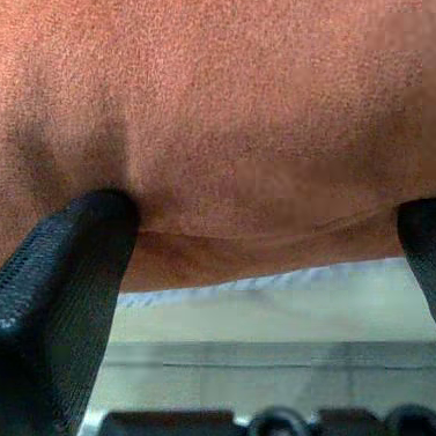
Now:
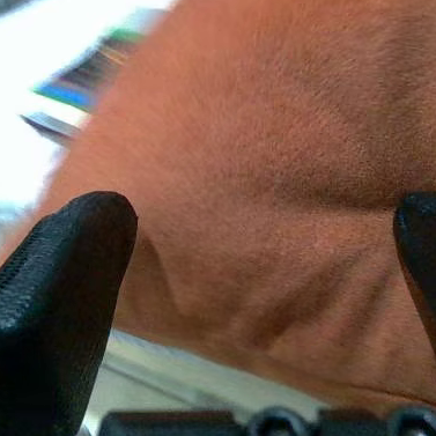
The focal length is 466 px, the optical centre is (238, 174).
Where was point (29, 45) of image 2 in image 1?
out of view
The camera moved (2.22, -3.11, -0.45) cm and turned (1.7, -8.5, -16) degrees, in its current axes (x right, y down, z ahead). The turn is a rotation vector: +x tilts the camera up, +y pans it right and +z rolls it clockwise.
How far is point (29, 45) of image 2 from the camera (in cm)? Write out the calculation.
Same point in image 1: out of view, so can't triangulate
Estimated depth ~ 41.4 cm
